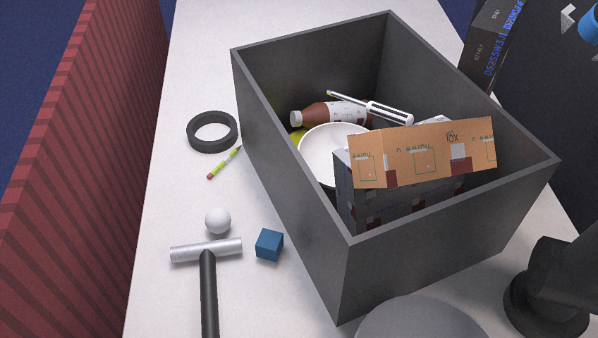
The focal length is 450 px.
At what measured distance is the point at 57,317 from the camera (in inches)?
23.71

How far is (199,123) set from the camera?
0.90 m

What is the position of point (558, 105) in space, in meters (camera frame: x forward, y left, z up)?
(1.106, -0.640, 0.156)

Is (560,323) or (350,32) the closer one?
(560,323)

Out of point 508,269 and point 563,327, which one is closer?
point 563,327

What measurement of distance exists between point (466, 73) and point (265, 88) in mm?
333

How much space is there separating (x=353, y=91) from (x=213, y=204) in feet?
1.17

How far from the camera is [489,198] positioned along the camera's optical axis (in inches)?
21.39

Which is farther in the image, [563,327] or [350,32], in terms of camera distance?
[350,32]

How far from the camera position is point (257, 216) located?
0.77m

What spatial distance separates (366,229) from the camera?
66.7cm

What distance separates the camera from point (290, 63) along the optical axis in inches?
30.53

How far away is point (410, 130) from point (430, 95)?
0.23 meters

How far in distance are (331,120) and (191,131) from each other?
273 mm

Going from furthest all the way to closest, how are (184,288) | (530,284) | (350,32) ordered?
(350,32), (184,288), (530,284)

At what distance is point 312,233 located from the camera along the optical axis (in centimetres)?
59.7

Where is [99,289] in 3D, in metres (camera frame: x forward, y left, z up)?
(0.752, 0.335, -0.202)

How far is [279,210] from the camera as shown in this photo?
0.75 metres

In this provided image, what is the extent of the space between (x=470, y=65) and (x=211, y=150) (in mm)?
479

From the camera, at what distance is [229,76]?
102.5 cm

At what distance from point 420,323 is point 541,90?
83.0 cm

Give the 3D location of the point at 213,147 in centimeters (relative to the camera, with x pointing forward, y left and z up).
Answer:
(85.2, 16.3, 4.1)

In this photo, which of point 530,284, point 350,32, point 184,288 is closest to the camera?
point 530,284
